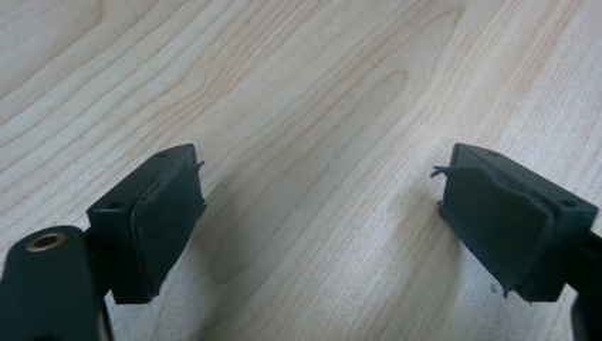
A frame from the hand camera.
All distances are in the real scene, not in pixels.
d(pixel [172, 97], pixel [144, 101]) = 11 mm
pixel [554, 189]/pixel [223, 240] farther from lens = pixel [223, 240]
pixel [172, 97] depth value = 121 mm
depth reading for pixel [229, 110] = 119 mm
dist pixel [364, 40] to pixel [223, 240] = 100 mm
